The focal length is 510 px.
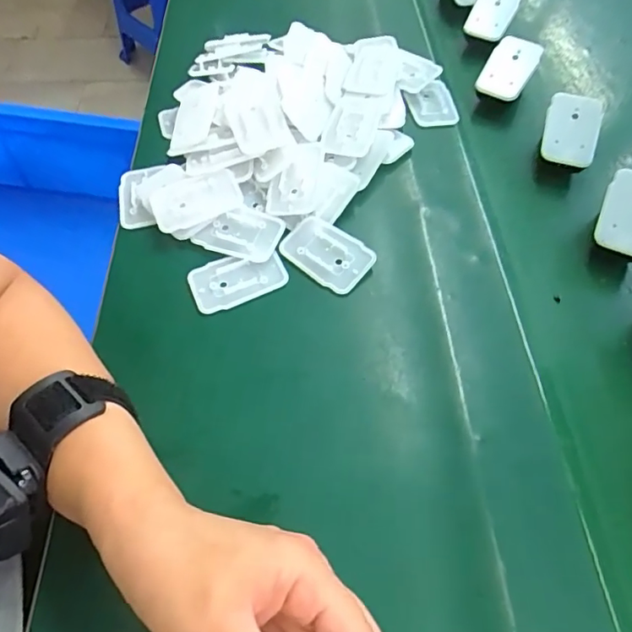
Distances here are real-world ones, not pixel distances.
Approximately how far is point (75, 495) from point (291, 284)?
202 millimetres

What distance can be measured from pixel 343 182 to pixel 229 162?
0.307 feet

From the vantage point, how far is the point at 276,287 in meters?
0.373

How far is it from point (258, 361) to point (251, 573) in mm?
165

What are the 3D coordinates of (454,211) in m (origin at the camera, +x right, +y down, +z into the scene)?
(0.111, -0.084, 0.405)

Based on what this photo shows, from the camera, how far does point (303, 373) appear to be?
1.106 ft

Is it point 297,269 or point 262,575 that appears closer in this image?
point 262,575

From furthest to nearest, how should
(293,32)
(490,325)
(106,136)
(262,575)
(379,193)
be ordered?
(106,136) → (293,32) → (379,193) → (490,325) → (262,575)

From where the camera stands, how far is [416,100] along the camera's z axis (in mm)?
468

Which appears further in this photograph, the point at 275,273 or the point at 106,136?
the point at 106,136

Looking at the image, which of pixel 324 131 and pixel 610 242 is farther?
pixel 324 131

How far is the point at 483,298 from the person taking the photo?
1.158 feet

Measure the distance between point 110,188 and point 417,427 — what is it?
0.609 meters

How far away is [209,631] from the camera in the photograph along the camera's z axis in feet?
0.591

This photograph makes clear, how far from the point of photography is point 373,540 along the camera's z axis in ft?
0.944

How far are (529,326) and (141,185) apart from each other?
33.4cm

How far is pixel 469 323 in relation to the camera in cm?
34.4

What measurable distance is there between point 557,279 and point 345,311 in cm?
17.1

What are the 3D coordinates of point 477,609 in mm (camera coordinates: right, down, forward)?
(83, 151, 260)

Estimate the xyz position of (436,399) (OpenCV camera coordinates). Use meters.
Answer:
(0.076, 0.052, 0.318)

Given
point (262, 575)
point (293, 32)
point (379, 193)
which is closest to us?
point (262, 575)

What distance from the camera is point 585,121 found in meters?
0.412

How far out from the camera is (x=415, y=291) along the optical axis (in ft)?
1.187
